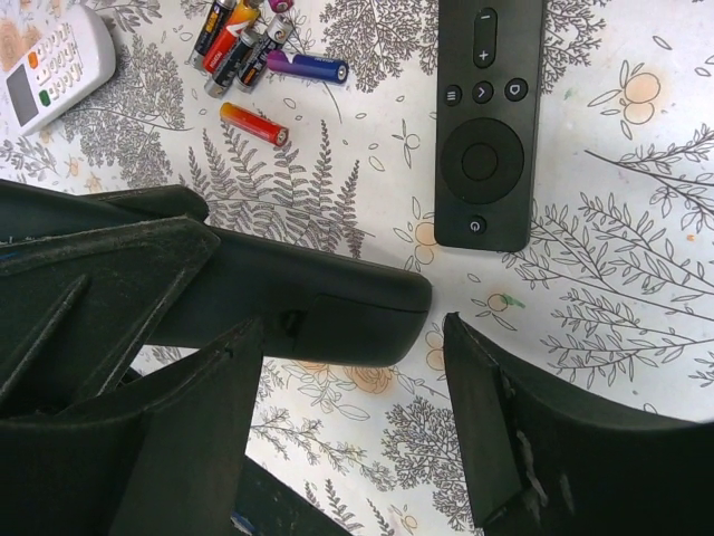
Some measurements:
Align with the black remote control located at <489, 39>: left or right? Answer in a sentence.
To bring the tool in line with the black remote control located at <489, 39>, nudge it right.
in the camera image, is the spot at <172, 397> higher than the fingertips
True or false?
False.
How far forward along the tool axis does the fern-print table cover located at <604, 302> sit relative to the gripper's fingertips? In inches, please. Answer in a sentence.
Along the tool axis, the fern-print table cover located at <604, 302> sits beyond the tool tip by 0.7 in.
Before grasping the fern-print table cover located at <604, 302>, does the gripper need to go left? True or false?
false
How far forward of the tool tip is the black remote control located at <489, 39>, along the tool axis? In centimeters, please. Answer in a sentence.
Only counting the approach direction, the black remote control located at <489, 39> is forward of the fingertip plane by 8.3 cm.
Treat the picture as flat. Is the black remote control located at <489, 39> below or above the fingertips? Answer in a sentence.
In the picture, the black remote control located at <489, 39> is above the fingertips.
